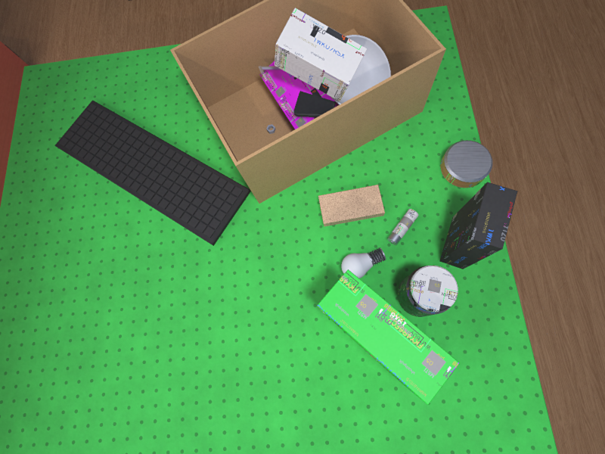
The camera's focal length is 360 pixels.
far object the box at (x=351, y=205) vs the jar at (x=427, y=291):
The box.
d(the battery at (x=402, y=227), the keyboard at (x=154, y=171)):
19.8 in.
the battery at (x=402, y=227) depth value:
25.6 in.
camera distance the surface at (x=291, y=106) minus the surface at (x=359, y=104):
4.3 in.
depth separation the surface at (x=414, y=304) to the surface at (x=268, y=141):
8.2 in.
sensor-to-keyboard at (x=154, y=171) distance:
29.1 in.
